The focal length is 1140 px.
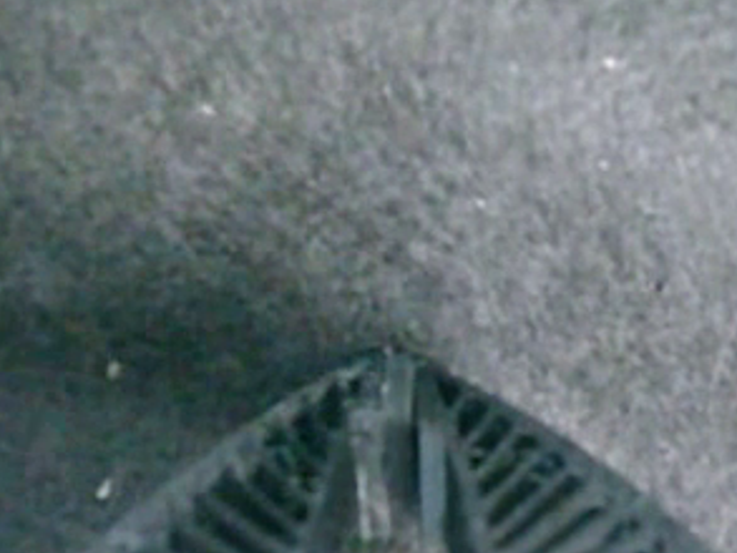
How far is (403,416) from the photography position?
135 millimetres

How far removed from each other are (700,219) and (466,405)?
37 millimetres

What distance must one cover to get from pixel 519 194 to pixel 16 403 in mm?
62

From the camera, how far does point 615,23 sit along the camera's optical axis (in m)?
0.13

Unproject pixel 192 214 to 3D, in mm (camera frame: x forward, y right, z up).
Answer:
(132, -20, 7)

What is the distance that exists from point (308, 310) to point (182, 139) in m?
0.02

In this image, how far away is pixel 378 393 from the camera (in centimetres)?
13.5

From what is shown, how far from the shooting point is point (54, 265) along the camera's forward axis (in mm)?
132

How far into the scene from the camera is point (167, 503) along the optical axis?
11.6 cm

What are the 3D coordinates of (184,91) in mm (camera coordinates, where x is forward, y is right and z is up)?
(129, -21, 21)

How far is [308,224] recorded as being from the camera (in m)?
0.13

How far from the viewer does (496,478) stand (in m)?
0.12

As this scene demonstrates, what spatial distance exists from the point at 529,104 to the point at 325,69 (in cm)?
2.4

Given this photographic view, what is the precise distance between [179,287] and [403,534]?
4.0 cm

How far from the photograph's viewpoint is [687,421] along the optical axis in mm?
140

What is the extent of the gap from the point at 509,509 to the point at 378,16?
56 mm

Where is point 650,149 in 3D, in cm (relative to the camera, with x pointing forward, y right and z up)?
(13.4, 3.4, 1.5)

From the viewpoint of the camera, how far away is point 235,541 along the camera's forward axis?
11.3cm
